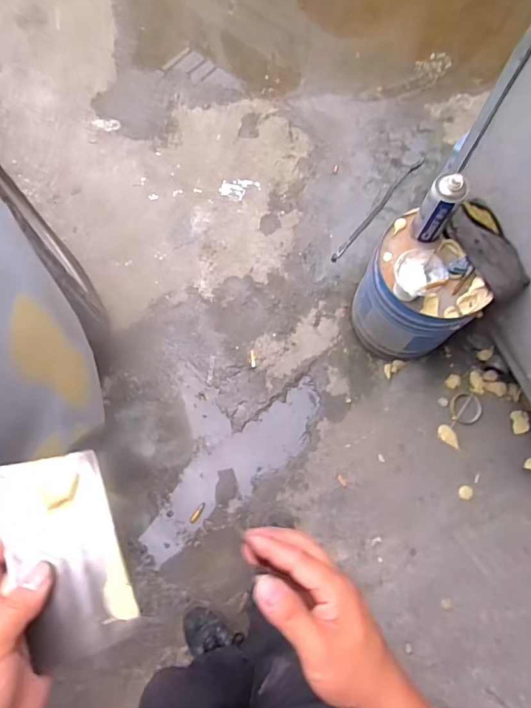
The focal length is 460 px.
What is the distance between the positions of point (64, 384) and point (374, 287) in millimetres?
696

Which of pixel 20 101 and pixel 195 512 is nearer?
pixel 195 512

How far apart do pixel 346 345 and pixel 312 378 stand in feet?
0.459

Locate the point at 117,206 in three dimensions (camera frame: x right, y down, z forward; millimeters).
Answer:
(-477, -476, 1439)

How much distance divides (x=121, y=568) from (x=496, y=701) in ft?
3.693

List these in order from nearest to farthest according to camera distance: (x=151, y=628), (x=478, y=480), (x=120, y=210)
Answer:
(x=151, y=628) → (x=478, y=480) → (x=120, y=210)

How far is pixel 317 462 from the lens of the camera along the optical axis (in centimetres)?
122.6

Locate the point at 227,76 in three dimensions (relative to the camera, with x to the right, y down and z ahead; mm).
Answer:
(-134, -976, 1577)

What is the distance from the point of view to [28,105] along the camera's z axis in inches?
60.16

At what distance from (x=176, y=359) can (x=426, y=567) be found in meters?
0.843

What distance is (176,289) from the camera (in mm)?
1332

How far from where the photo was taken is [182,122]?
1517 mm

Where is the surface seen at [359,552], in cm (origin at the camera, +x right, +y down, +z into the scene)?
(23.8, 50.6, 118.0)

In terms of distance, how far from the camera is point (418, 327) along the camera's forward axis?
103.7cm

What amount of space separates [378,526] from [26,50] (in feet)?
6.499

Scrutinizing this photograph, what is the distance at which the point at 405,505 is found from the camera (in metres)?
1.207

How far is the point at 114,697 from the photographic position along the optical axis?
1.087 metres

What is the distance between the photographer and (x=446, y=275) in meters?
0.952

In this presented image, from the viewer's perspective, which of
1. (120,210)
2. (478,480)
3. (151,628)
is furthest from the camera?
(120,210)

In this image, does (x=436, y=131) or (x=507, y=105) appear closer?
(x=507, y=105)

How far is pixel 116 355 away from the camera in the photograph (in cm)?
128.0

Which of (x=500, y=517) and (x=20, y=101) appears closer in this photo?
(x=500, y=517)

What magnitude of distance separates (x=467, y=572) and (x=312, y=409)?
0.543 m
